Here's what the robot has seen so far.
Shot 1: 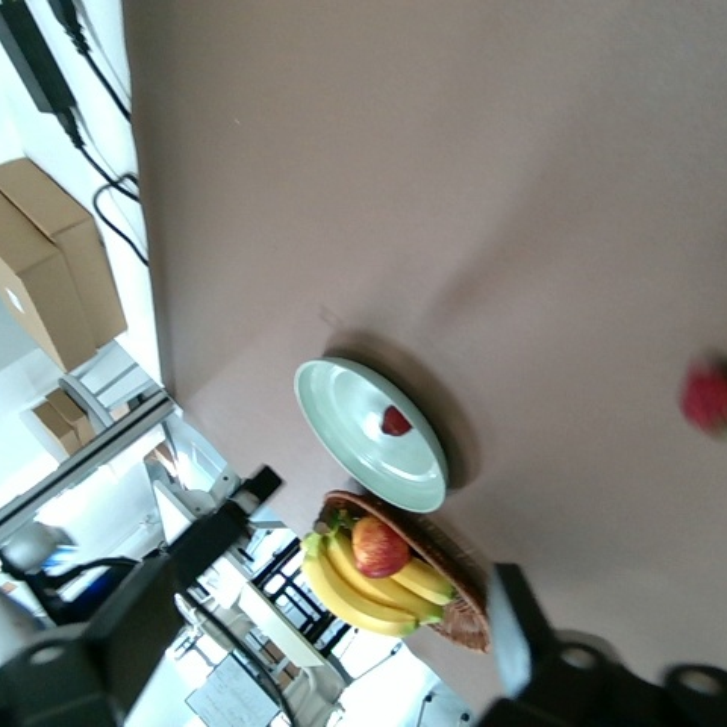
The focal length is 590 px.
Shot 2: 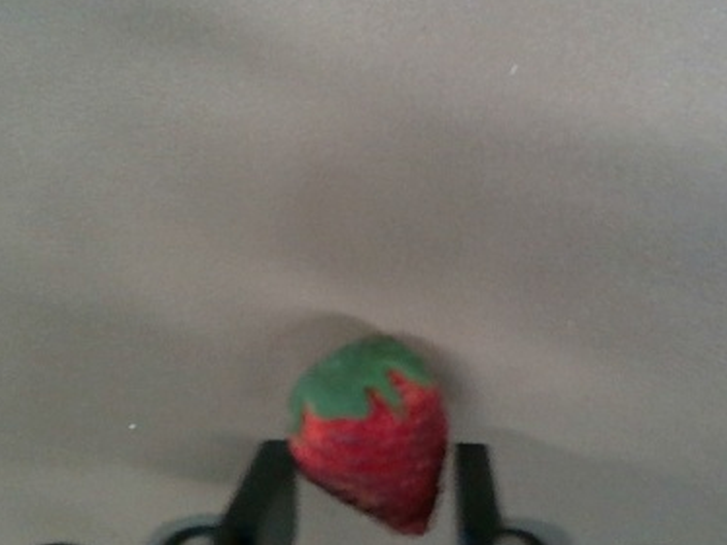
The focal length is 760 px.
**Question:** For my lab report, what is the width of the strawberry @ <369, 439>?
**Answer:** 33 mm.

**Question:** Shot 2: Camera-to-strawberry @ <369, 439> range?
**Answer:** 140 mm.

